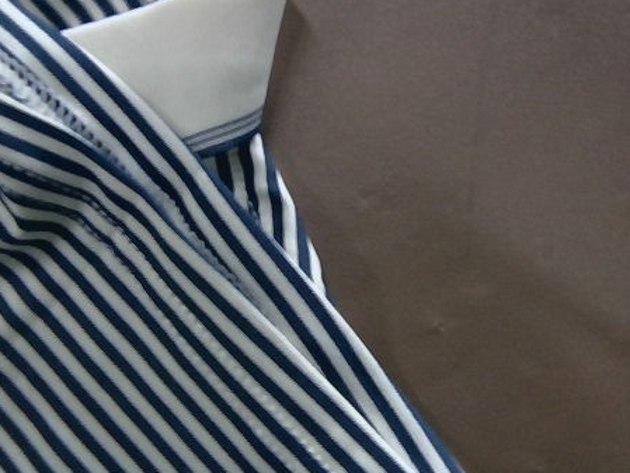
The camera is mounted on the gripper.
**what depth is the collar near [199, 35] at
(a) 15.0 centimetres
(b) 7.9 centimetres**
(a)

**How much distance lies between the collar near [199, 35] and pixel [340, 472], point to point?
(a) 10.6 centimetres
(b) 2.7 centimetres
(c) 21.0 centimetres
(d) 5.3 centimetres**
(a)

**Any idea how far pixel [566, 440] is from pixel [552, 323]?
(a) 0.8 centimetres
(b) 2.7 centimetres
(c) 1.5 centimetres
(d) 5.0 centimetres**
(b)

**How much distance lies between pixel [343, 136] and pixel [2, 344], point to point?
(a) 25.3 centimetres
(b) 15.9 centimetres
(c) 10.0 centimetres**
(c)

**Could you work out the distance between pixel [493, 84] and pixel [152, 399]?
(a) 16.2 centimetres
(b) 8.0 centimetres
(c) 11.3 centimetres
(d) 5.6 centimetres**
(c)

**How far is pixel [493, 84] from where the picture was taken?
(a) 28.9 centimetres
(b) 16.1 centimetres
(c) 9.0 centimetres
(d) 51.9 centimetres**
(b)

